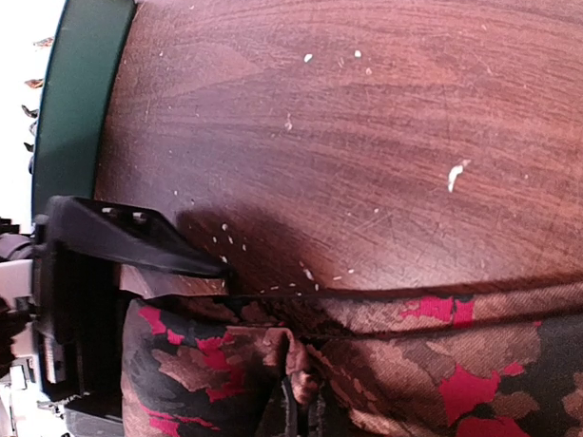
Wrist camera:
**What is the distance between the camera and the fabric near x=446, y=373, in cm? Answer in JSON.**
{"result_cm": 6.2}

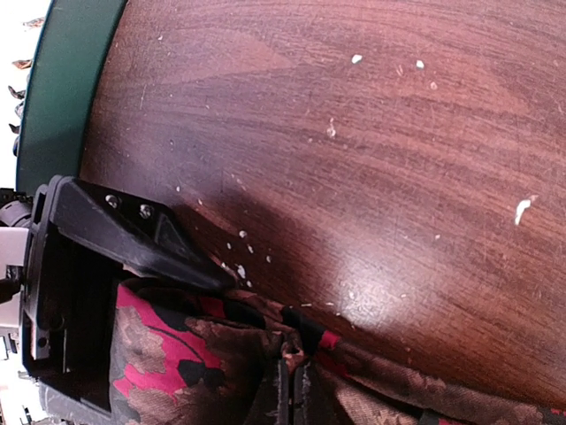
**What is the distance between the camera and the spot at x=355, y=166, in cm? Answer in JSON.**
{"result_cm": 8.9}

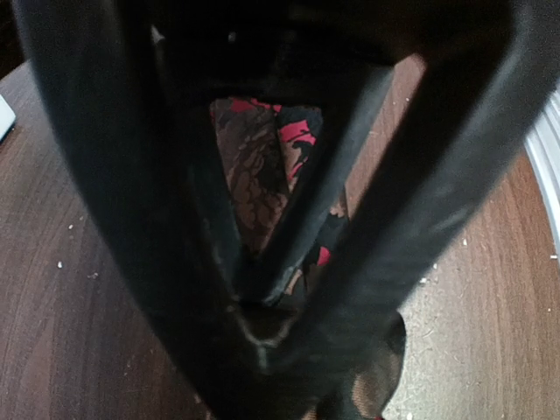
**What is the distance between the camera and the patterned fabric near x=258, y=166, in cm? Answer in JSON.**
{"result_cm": 13.1}

